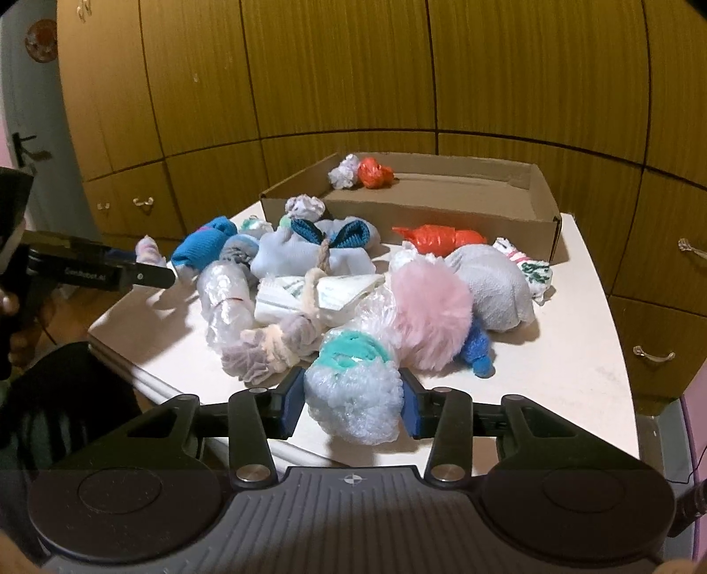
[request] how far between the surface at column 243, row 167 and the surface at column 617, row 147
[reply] About 66.0 centimeters
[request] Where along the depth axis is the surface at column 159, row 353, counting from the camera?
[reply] About 24.2 centimeters
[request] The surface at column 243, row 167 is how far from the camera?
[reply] About 61.3 centimeters
